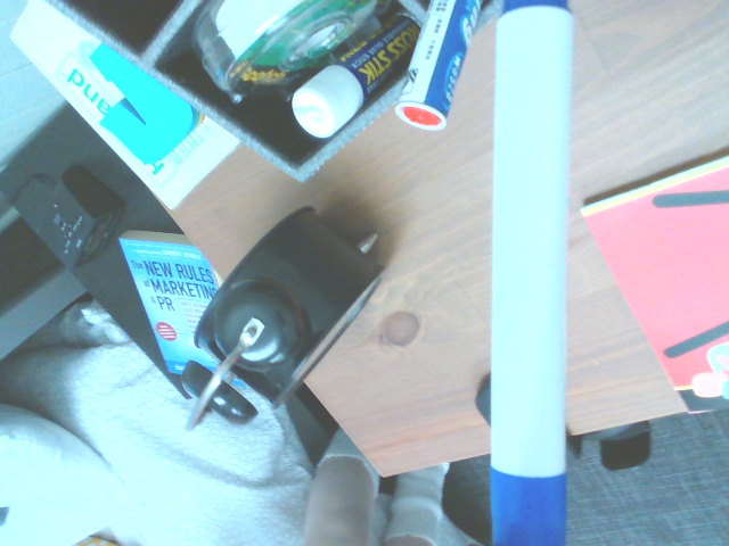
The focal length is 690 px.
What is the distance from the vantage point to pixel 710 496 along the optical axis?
1.29m

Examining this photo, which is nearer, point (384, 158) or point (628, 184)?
point (628, 184)

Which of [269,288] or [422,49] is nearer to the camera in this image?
[422,49]

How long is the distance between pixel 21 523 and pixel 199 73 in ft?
3.06

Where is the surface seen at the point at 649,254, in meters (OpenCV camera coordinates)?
(0.132, -0.006, 0.325)

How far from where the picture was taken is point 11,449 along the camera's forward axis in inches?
35.36

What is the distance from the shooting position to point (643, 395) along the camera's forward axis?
1.233ft

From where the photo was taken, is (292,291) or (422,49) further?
(292,291)

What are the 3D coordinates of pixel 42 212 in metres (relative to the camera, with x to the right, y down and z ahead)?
(-0.376, -0.064, 0.809)

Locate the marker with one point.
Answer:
(530, 249)

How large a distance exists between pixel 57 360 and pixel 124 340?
14.5cm

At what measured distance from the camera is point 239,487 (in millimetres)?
1013

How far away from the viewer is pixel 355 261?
1.111 feet

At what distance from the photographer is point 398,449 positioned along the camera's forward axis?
0.47 m

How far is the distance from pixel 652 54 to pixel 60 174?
0.70 m

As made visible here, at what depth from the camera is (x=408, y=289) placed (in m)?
0.39

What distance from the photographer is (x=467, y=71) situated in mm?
315

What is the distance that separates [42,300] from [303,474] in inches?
17.83
